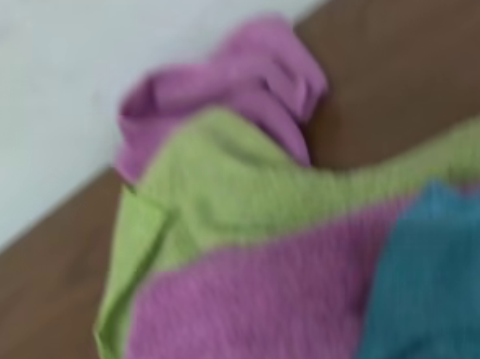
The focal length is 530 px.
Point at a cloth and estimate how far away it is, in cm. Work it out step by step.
Pixel: (261, 78)
Endpoints: (121, 107), (325, 86)
Size in pixels = sqrt((325 - 121)^2 + (107 - 86)^2) = 205 px
Real size ≈ 15.2 cm
Depth = focal length * real size / size in pixels = 530 * 15.2 / 205 = 39.3 cm
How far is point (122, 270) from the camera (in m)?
0.348
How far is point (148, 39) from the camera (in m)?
0.410
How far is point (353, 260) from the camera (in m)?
0.232
